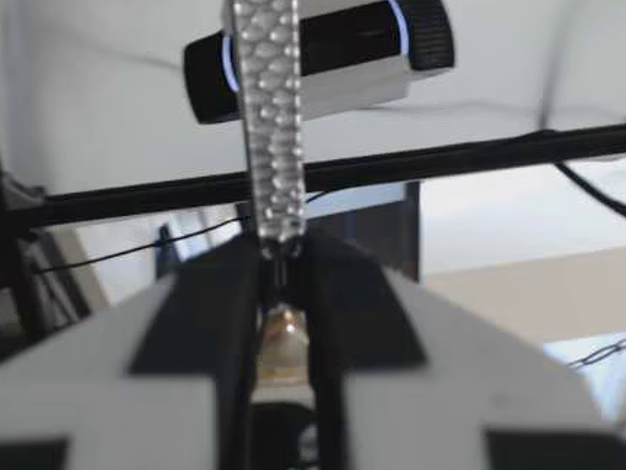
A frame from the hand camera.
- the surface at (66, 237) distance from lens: 85 centimetres
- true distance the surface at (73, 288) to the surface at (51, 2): 27 centimetres
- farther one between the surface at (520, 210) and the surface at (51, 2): the surface at (520, 210)
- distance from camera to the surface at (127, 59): 85 centimetres
